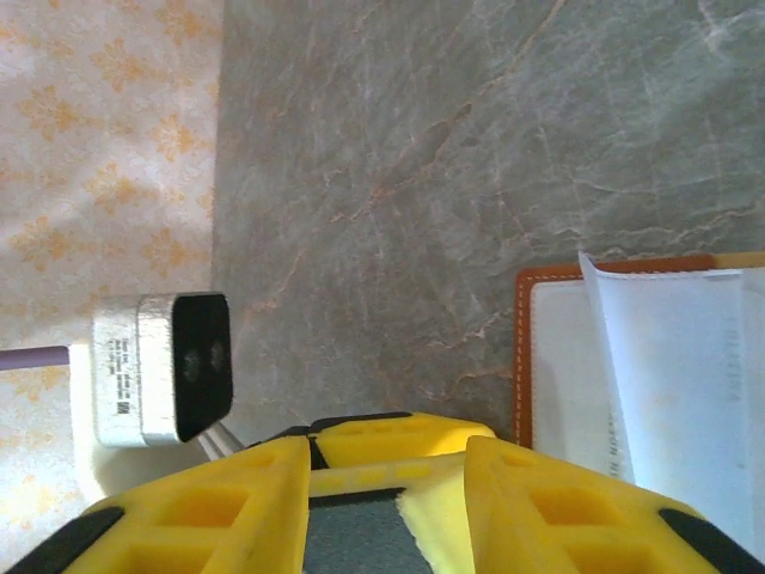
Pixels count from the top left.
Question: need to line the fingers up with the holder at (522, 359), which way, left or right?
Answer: right

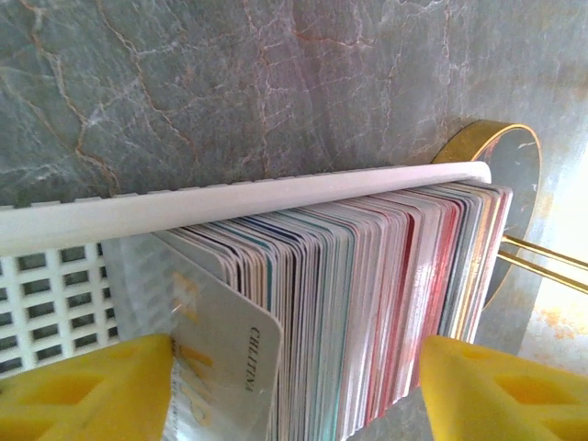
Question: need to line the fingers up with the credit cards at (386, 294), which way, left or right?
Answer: right

